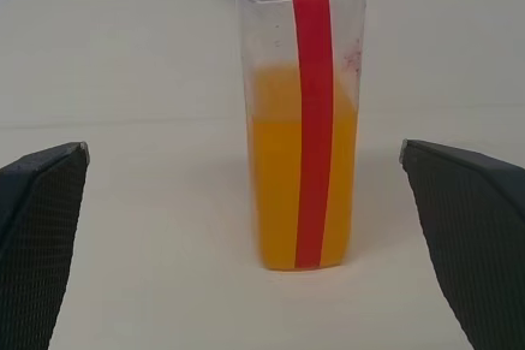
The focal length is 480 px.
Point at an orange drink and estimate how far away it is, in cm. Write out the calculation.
Position in the image: (278, 176)
Endpoints: (244, 78), (361, 68)
Apparent size = sqrt((361 - 244)^2 + (78 - 68)^2) = 117 px
Real size: about 4.2 cm
Distance = focal length * real size / apparent size = 480 * 4.2 / 117 = 17.2 cm
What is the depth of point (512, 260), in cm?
6.8
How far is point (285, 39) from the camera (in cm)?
15.9
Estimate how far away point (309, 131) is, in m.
0.174
